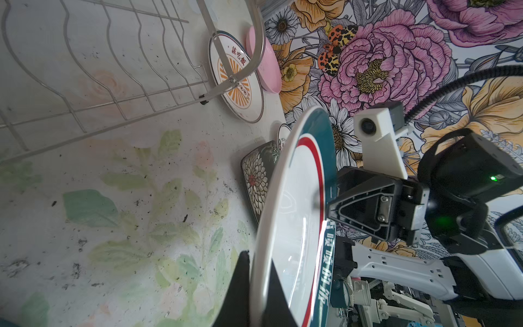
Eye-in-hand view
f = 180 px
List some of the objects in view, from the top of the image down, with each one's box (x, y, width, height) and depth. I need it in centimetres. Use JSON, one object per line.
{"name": "metal wire dish rack", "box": [0, 0, 265, 165], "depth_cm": 18.7}
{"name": "pink bowl", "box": [246, 26, 36, 67], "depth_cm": 60.3}
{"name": "white plate with orange pattern", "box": [209, 31, 55, 92], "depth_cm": 46.3}
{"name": "floral patterned cup", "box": [241, 141, 38, 81], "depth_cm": 43.8}

